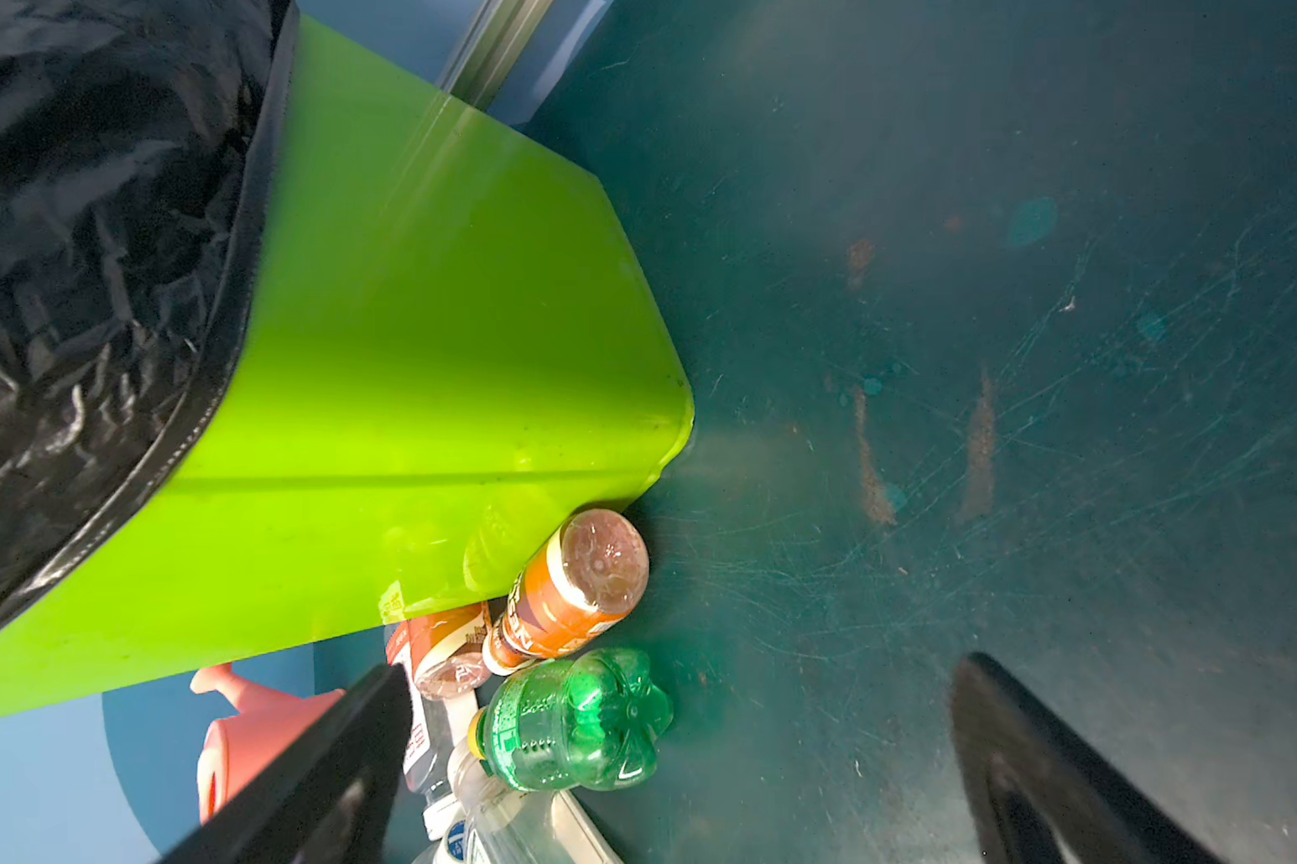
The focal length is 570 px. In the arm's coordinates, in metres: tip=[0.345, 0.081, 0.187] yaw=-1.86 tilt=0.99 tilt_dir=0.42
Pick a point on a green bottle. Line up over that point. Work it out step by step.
Green bottle: pixel (570, 724)
Going straight down, the gripper lands at: (979, 580)
Error right in the image: about -0.181 m
Error up in the image: about -0.075 m
Image right, in the arm's axes = (cos(yaw), sin(yaw)) = (cos(-1.86), sin(-1.86)) = (-0.285, -0.958)
Image up, in the arm's axes = (-sin(yaw), cos(yaw)) = (0.958, -0.285)
Move = error right * image right + error up * image up = -0.181 * (-0.285, -0.958) + (-0.075) * (0.958, -0.285) = (-0.020, 0.195) m
Goal = tip + move = (0.345, 0.081) + (-0.020, 0.195) = (0.325, 0.276) m
Length of the move = sqrt((-0.020)^2 + 0.195^2) = 0.196 m
Lined up to begin with (within 0.02 m)? 0.196 >= 0.02, so no
